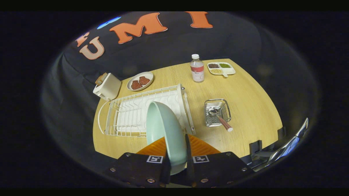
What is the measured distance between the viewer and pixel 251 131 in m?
0.261

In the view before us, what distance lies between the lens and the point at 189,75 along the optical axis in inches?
20.60

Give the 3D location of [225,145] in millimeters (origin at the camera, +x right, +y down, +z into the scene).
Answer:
(190, 198, 267)

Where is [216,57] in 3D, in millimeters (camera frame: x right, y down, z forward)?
(312, -360, 610)

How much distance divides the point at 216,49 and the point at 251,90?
41.9 centimetres

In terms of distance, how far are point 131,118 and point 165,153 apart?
0.411 meters

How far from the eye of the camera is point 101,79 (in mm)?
473

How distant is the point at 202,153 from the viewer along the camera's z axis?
3.16 inches

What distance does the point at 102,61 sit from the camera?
56.2 centimetres

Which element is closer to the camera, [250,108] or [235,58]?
[250,108]

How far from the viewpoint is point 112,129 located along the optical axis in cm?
42.0

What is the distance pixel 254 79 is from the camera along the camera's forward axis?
39.4cm

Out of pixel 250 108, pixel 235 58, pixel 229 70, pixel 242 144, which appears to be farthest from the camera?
pixel 235 58

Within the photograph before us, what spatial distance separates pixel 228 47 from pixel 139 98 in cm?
74.0

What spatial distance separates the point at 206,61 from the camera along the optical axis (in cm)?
56.8

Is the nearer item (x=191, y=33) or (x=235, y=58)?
(x=191, y=33)

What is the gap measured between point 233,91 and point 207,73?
19.1 cm
